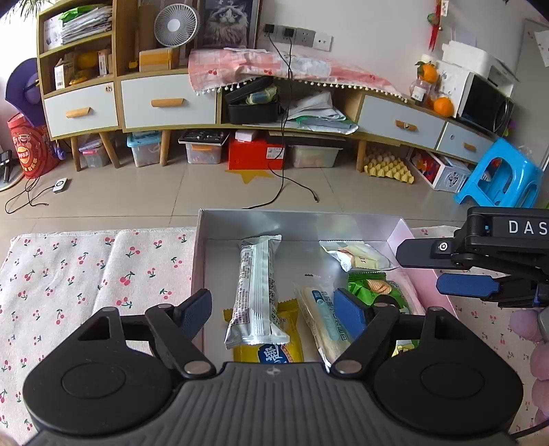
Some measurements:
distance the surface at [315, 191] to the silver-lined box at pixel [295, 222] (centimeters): 70.6
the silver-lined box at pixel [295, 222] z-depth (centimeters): 28.2
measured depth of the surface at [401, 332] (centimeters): 8.5
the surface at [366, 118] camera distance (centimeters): 89.2
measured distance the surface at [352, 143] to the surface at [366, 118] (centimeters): 23.4
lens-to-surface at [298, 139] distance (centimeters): 94.5
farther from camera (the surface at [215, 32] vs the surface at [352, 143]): surface at [352, 143]
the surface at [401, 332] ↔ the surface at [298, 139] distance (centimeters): 95.2
